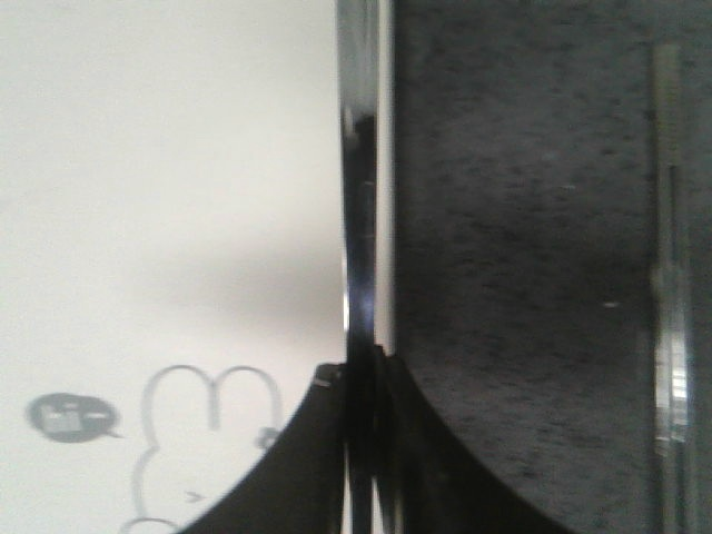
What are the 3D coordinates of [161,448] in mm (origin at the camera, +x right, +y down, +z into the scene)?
(-68, 70, 198)

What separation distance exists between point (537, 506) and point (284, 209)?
0.461 feet

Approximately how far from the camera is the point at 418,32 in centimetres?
18.7

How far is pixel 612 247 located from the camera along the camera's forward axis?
19.2cm

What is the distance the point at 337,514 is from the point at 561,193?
0.16 m

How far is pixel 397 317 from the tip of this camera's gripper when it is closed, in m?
0.08

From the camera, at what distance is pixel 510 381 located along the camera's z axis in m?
0.20

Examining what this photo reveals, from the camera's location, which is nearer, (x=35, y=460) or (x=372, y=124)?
(x=372, y=124)

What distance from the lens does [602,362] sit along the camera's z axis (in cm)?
19.6

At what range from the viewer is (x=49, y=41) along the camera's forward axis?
185mm

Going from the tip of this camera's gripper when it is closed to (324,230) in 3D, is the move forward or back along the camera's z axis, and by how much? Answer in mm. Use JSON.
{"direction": "forward", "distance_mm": 75}

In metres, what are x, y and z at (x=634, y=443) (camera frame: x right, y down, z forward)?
(0.101, 0.068, 0.198)

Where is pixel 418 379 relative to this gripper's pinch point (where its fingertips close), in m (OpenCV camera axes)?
(0.021, 0.013, 0.080)

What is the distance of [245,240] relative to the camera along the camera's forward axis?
0.19m

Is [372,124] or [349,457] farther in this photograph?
[372,124]

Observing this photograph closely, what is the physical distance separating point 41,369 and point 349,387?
0.15 meters

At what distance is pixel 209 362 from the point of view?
7.69 inches

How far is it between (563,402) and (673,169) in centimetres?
8.9

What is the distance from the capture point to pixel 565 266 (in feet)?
0.63

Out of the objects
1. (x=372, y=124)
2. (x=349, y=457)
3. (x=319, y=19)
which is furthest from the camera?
(x=319, y=19)

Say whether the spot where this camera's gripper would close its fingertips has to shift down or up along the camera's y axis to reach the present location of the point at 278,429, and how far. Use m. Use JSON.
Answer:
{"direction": "down", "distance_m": 0.031}

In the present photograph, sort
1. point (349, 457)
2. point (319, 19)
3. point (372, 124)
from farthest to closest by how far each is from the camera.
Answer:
point (319, 19)
point (372, 124)
point (349, 457)

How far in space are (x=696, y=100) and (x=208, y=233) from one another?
174mm

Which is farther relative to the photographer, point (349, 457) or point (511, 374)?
point (511, 374)

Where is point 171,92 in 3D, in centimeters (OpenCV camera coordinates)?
(-6.1, -5.5, 18.7)

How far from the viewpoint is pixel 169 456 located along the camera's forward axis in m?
0.20

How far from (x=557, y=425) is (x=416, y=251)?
8.1 centimetres
